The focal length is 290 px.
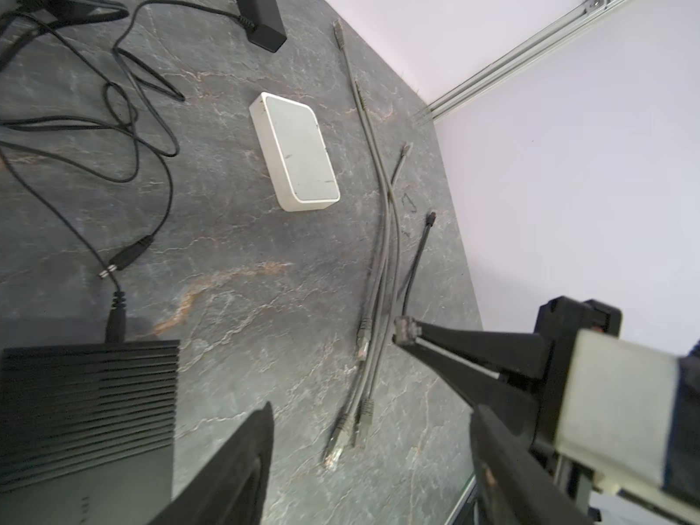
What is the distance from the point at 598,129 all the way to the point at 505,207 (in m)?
0.22

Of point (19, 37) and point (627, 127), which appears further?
point (627, 127)

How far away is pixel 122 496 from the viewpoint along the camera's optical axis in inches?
5.67

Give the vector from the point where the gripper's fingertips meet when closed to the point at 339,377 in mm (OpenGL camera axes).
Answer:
(-13, -56, -198)

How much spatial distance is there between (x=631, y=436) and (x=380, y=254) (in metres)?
0.33

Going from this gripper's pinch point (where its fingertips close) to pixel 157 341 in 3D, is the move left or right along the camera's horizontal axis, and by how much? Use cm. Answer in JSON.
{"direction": "left", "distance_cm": 10.8}

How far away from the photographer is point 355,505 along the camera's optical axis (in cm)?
27.0

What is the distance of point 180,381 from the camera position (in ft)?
0.64

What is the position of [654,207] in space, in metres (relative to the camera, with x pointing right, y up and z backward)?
(0.573, 0.096, -0.525)

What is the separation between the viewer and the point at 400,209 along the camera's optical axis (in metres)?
0.48

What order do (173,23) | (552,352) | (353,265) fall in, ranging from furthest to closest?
1. (353,265)
2. (173,23)
3. (552,352)

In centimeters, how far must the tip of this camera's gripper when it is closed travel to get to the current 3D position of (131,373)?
13.0

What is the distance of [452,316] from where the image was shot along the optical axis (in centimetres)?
52.7

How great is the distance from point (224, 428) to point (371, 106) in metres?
0.46

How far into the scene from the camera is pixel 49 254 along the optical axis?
16.4 cm

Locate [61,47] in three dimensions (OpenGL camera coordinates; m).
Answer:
(-0.178, 0.124, -0.190)

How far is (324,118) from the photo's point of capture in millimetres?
381

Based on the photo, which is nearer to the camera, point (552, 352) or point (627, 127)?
point (552, 352)

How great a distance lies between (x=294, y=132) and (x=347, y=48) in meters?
0.28

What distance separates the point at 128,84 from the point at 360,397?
1.010 ft

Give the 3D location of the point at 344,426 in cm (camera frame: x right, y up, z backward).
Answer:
(-0.5, -14.0, -27.3)

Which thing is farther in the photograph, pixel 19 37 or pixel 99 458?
pixel 19 37

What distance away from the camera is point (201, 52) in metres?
0.27

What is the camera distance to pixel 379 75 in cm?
54.6

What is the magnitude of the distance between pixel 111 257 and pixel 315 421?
0.622 ft

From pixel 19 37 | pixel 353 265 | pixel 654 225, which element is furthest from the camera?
pixel 654 225

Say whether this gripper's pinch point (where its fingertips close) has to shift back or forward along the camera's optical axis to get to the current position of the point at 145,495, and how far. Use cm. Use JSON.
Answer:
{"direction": "forward", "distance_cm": 5.5}
